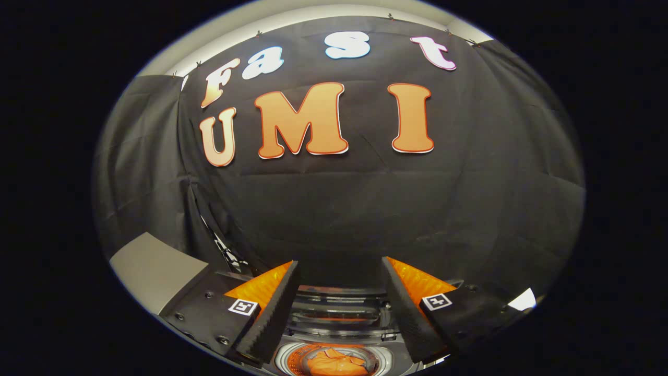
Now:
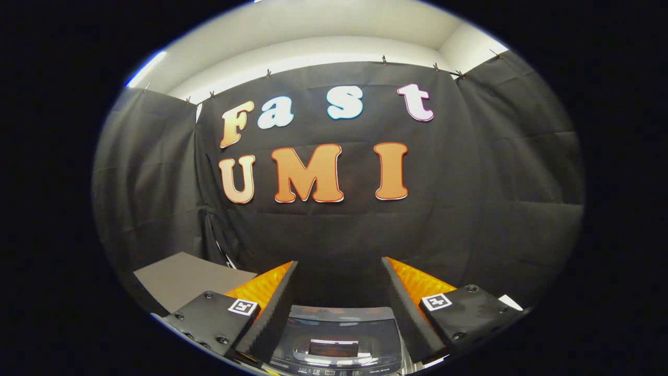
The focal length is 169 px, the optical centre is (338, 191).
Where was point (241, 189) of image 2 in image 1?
[221, 149]
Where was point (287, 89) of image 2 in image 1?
[278, 40]
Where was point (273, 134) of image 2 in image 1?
[259, 82]
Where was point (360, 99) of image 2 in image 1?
[366, 42]
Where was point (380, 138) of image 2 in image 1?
[394, 78]
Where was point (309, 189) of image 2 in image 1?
[301, 139]
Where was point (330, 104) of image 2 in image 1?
[328, 46]
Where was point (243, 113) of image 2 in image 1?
[227, 70]
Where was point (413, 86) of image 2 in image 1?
[427, 39]
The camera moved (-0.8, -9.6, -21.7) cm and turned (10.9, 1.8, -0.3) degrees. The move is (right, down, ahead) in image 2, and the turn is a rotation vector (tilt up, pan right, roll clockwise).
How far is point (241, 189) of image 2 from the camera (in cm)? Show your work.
Same point in image 1: (221, 149)
Lens distortion: too large to triangulate
Depth by eye ≈ 88.4 cm
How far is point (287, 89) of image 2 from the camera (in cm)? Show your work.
Same point in image 1: (278, 40)
Lens distortion: too large to triangulate
Depth by eye ≈ 81.1 cm
